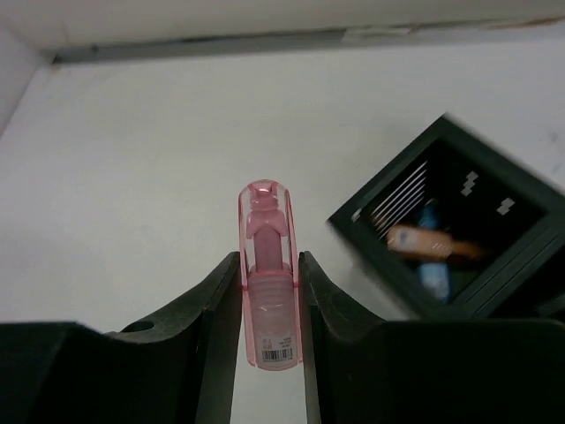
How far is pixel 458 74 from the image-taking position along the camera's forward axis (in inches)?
14.72

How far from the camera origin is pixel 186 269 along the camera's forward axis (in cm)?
39.8

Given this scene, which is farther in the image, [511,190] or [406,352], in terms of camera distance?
[511,190]

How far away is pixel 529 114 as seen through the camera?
335mm

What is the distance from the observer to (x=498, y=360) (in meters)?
0.031

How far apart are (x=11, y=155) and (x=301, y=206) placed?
526 millimetres

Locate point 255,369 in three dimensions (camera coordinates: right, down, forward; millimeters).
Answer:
(-28, 150, 337)

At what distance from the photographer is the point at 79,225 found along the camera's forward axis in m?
0.476

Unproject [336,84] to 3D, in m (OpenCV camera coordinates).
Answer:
(0.063, -0.157, 0.420)

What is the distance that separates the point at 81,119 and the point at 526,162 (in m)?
0.607

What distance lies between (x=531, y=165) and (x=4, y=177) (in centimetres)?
73.1

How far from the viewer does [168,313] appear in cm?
8.4

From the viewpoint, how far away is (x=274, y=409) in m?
0.318

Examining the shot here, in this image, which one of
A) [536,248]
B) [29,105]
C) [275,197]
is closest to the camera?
[275,197]

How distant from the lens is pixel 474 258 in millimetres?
273

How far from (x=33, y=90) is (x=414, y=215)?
2.288 feet

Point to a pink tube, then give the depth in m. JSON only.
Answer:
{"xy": [267, 291], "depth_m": 0.144}

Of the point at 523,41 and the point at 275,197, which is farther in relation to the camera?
the point at 523,41
